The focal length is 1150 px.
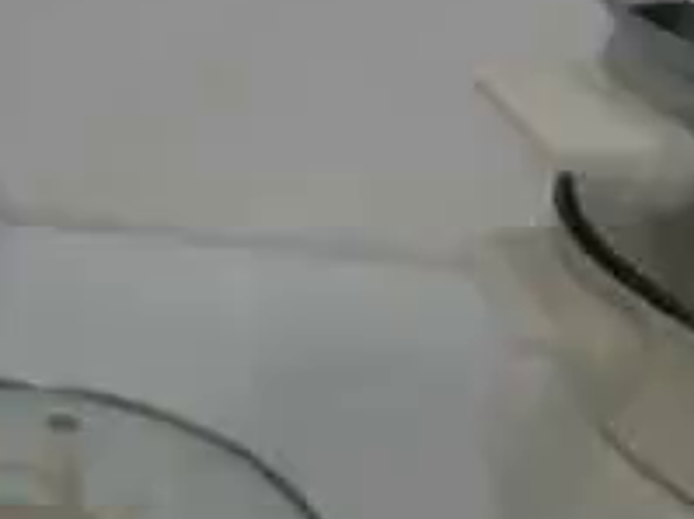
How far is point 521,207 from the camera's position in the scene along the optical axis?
2.298 feet

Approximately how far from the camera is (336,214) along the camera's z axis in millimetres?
702

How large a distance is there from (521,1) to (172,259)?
24.6cm

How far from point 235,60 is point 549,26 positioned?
17.7 cm

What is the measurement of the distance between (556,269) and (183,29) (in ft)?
1.092

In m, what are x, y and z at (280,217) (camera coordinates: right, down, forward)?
(-0.038, -0.024, 0.702)

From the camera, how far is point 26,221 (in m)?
0.701

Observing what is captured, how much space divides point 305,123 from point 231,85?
0.047 metres

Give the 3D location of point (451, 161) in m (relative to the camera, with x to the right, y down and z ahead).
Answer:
(0.063, -0.057, 0.689)

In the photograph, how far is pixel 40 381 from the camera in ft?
1.781

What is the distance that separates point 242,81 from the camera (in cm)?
67.0

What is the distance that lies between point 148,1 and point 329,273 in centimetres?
18.2

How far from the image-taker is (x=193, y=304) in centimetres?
63.3

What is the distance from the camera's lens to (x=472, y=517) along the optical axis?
1.592ft

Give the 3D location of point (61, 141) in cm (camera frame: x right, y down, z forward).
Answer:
(-16.3, -6.7, 68.3)

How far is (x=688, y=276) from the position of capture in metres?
0.341

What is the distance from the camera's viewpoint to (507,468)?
0.522 m
